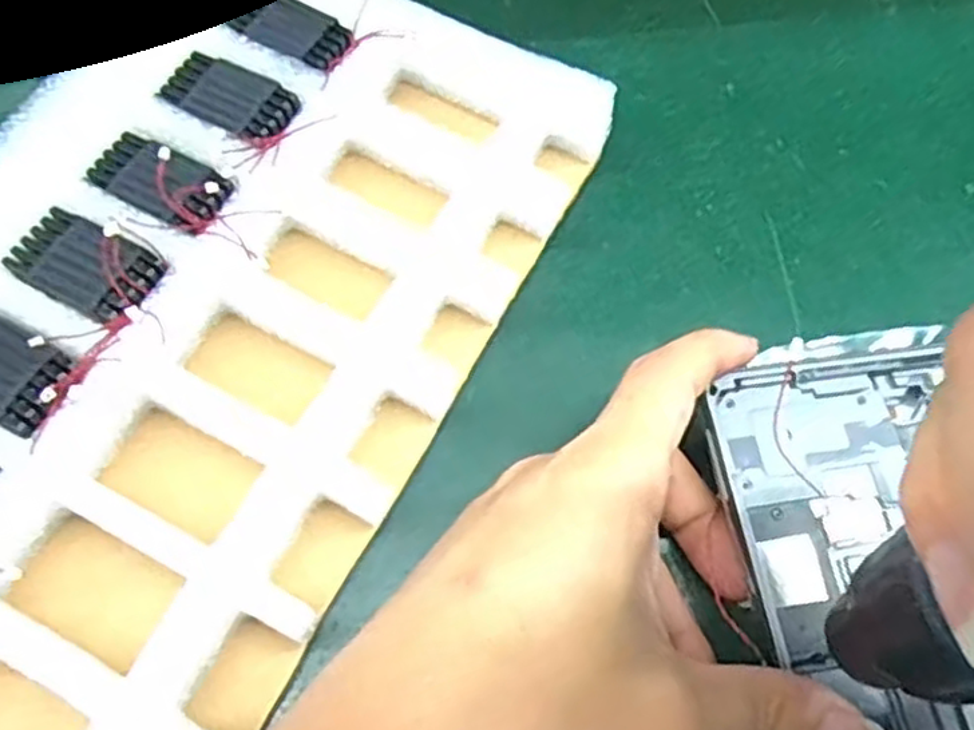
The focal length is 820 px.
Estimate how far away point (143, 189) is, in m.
0.23
